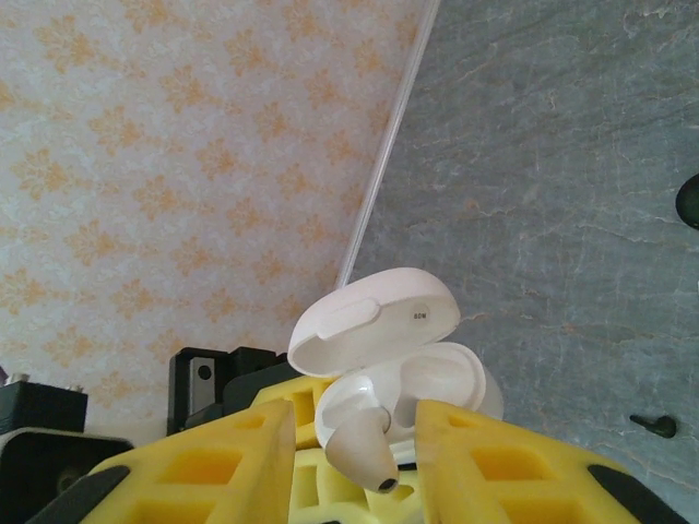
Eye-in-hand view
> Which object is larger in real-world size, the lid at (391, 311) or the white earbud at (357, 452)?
The lid.
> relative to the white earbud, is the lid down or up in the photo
Up.
